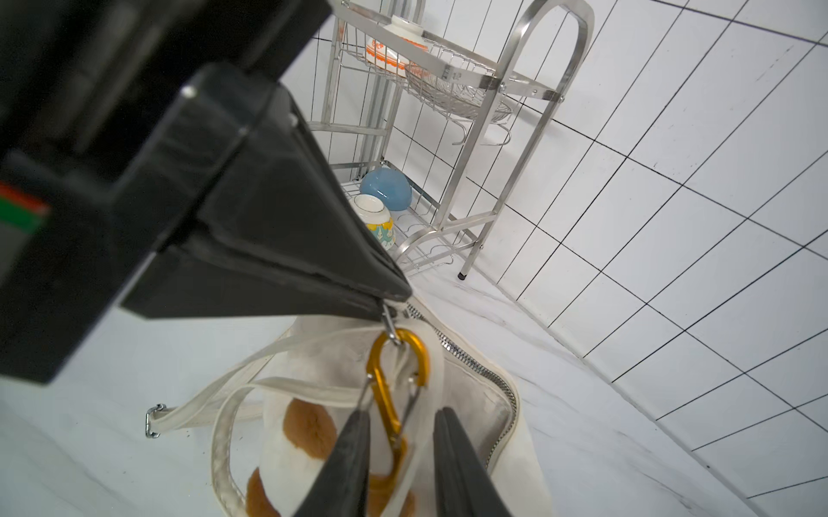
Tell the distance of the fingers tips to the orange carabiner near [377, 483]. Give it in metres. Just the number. 0.019
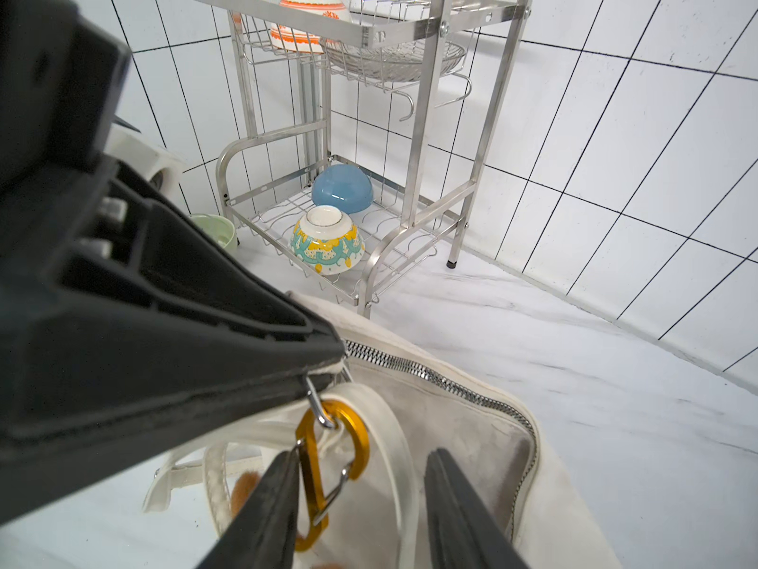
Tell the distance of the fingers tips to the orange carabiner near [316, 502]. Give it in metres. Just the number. 0.017
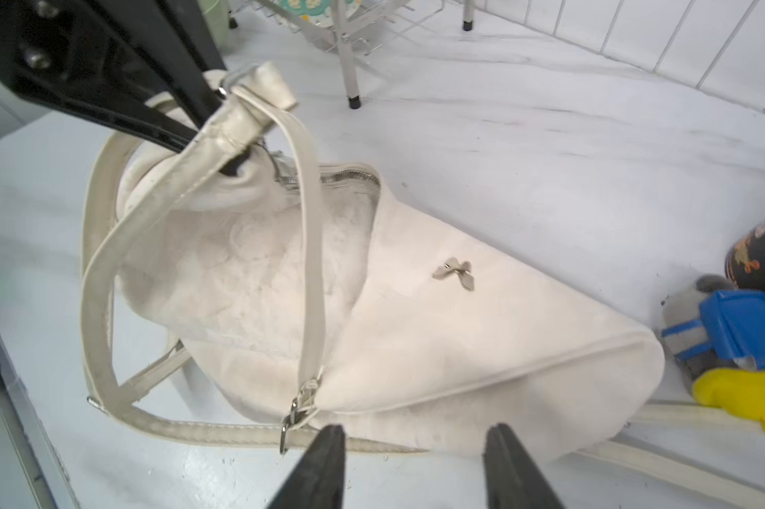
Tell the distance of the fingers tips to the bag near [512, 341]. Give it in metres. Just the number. 0.126
